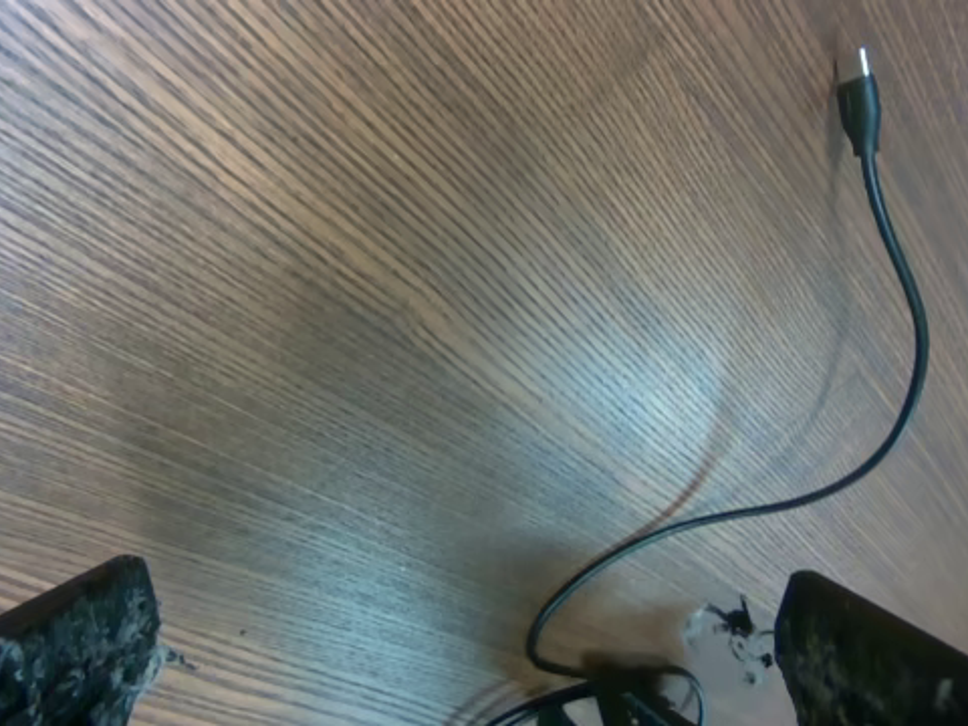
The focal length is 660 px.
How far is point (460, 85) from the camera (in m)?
0.15
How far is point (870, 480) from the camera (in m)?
0.30
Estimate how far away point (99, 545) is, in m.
0.18
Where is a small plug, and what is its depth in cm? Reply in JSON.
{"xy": [858, 81], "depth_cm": 18.8}
